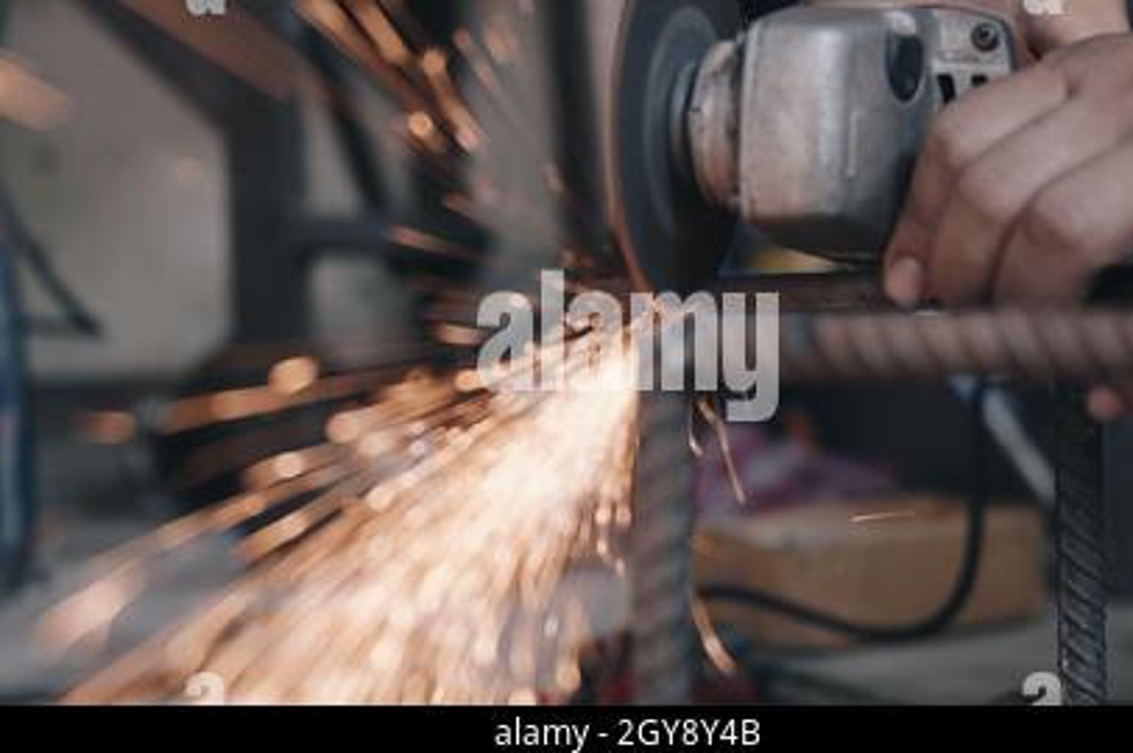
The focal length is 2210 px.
- object width the ribbed steel rod at pixel 1081,553: 1.8 centimetres
- estimated depth of the ribbed steel rod at pixel 1081,553: 87.6 centimetres
